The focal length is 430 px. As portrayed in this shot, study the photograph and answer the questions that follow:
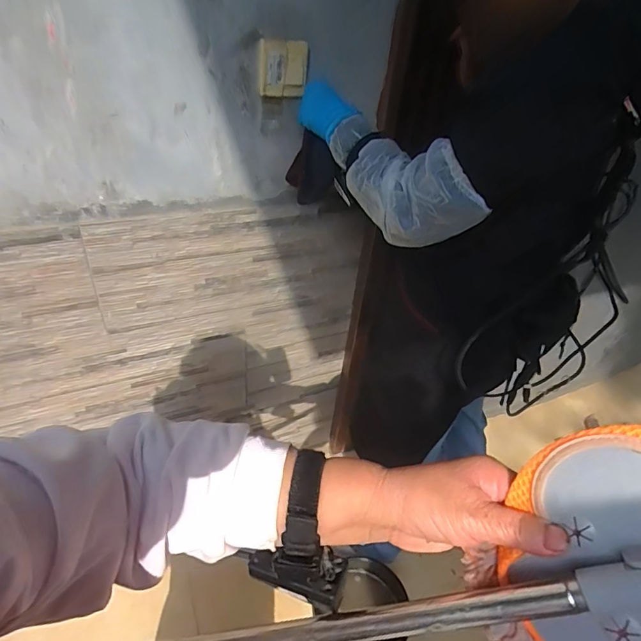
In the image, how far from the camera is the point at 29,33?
565mm

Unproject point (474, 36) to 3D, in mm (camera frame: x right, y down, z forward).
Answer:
(247, -456, 696)

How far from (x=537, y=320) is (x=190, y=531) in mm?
619

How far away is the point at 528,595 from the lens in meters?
0.243

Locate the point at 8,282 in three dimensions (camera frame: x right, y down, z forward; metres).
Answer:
(-0.538, -0.066, 0.748)

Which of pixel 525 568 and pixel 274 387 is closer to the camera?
pixel 525 568

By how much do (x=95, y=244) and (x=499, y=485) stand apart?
0.745 metres

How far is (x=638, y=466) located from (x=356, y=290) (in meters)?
0.836

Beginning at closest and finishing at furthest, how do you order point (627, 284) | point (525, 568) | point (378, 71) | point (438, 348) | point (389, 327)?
point (525, 568) → point (438, 348) → point (378, 71) → point (389, 327) → point (627, 284)

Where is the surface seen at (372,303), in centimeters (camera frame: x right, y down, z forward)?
(12.9, -4.2, 107.1)

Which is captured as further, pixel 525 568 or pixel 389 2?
pixel 389 2

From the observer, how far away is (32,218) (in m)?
0.716

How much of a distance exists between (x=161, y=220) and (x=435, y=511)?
694mm

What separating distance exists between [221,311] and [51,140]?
428 millimetres

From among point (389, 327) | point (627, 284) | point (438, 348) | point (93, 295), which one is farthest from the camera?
point (627, 284)

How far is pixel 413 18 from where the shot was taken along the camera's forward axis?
0.744 metres

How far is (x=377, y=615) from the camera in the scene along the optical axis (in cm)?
28.3

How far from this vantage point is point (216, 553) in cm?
28.5

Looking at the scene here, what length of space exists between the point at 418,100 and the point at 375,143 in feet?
0.886

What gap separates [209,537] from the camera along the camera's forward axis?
0.285 m

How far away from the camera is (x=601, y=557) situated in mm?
238

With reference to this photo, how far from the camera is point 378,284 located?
3.414ft

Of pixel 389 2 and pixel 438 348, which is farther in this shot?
pixel 389 2
